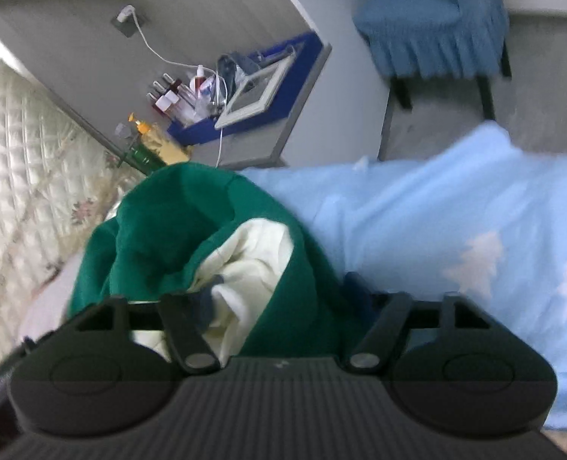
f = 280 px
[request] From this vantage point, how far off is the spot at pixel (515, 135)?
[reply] About 0.594 m.
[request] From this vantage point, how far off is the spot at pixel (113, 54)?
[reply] About 0.612 m.
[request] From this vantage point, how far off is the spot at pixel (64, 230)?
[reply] About 0.547 m.
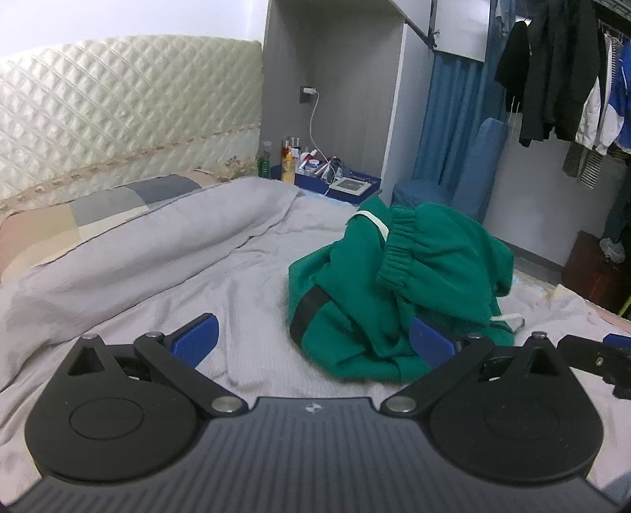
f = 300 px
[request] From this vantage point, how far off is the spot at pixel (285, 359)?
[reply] About 0.423 m.
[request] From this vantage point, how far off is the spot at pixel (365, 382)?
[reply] About 0.389 m.
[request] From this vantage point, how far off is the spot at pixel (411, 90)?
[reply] About 1.471 m.
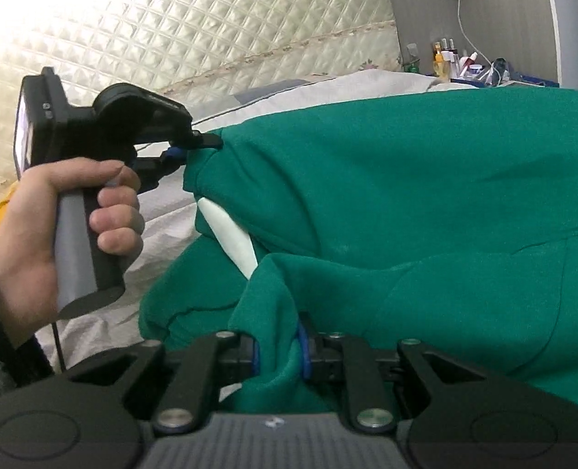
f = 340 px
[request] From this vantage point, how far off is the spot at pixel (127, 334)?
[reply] About 0.302 m.
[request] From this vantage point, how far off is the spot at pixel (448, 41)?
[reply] About 1.163 m.
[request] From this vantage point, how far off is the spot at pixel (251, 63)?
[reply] About 0.843 m.
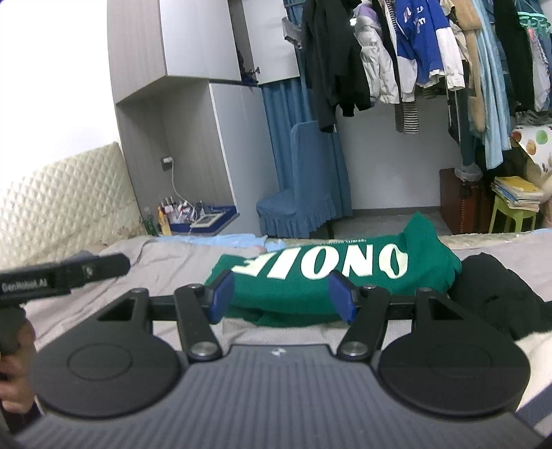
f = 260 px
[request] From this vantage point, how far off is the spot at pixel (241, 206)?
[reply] About 1.705 m.
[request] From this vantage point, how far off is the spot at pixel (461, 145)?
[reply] About 1.734 m.
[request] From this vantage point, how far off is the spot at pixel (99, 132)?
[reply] About 1.150 m.
